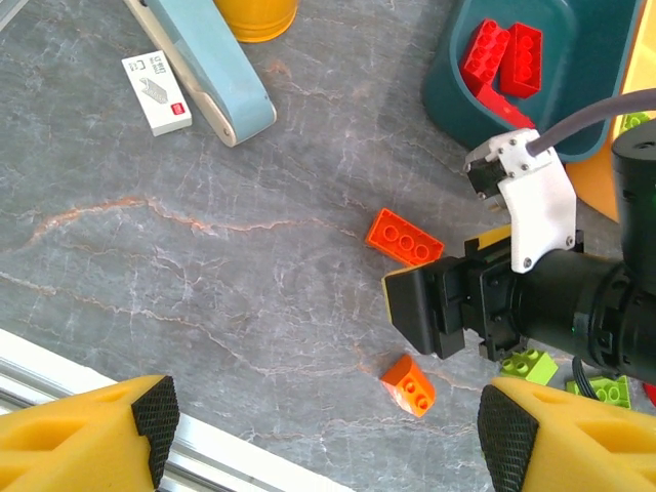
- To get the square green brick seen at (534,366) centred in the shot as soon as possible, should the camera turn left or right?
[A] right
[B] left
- A
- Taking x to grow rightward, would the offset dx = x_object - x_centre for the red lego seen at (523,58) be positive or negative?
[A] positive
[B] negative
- A
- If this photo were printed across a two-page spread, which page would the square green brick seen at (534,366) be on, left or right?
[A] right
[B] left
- A
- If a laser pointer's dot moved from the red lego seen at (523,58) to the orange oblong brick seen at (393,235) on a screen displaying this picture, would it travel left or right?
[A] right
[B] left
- B
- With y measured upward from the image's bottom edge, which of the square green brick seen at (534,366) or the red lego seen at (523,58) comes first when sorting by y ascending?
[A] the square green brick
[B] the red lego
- A
